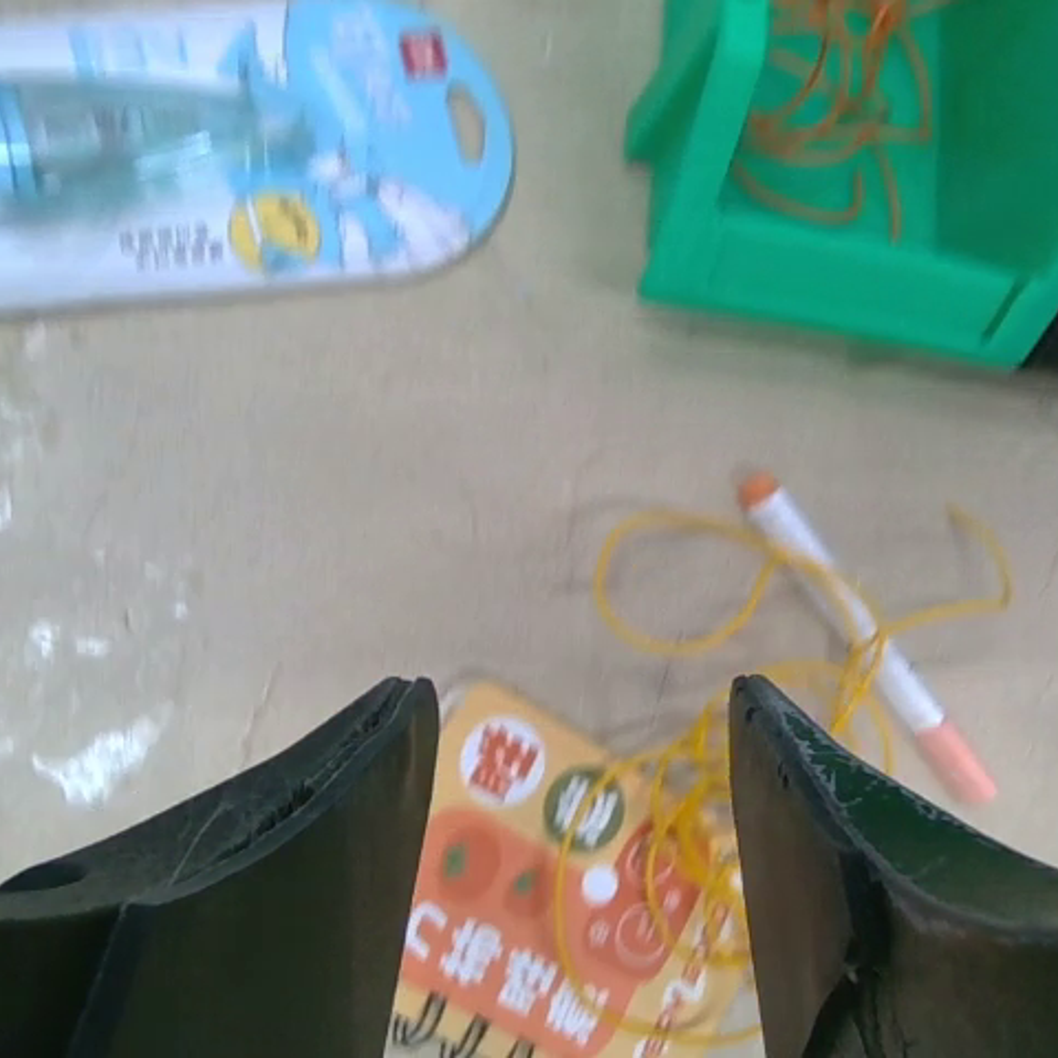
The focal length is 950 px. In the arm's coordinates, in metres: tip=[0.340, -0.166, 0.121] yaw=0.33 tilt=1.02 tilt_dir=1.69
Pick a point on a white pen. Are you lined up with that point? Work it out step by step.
White pen: at (774, 516)
Where the gripper would land, going straight down: (470, 692)
Offset right in the picture ≈ 0.088 m
Offset up in the picture ≈ 0.051 m
Picture right, in the arm's axes = (cos(yaw), sin(yaw)) = (cos(0.33), sin(0.33)) = (0.946, 0.324)
Picture up, in the arm's axes = (-sin(yaw), cos(yaw)) = (-0.324, 0.946)
Move = offset right × picture right + offset up × picture up = 0.088 × (0.946, 0.324) + 0.051 × (-0.324, 0.946) = (0.067, 0.077) m
New position = tip + move = (0.340, -0.166) + (0.067, 0.077) = (0.407, -0.089) m
Distance to move = √(0.067² + 0.077²) = 0.102 m
Lined up (within 0.02 m)? 0.102 ≥ 0.02, so no
